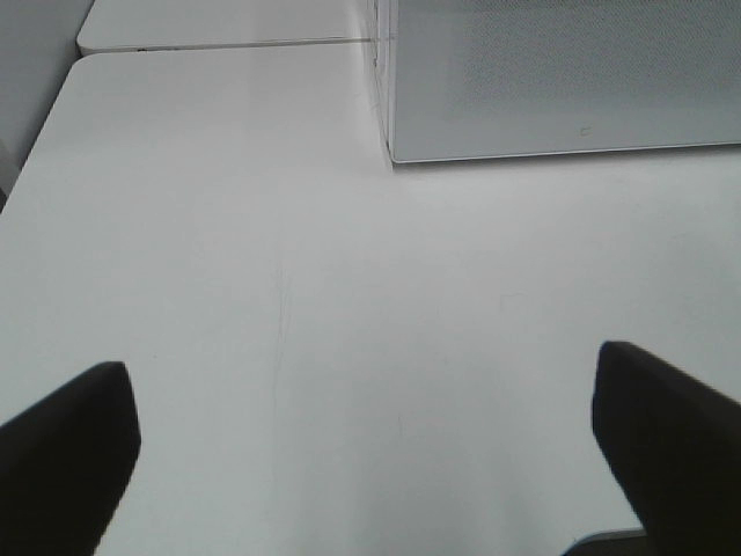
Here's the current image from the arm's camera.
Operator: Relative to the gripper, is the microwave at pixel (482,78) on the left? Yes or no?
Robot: No.
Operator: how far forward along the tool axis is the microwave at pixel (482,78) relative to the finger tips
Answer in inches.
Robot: Close to 15.2 in.
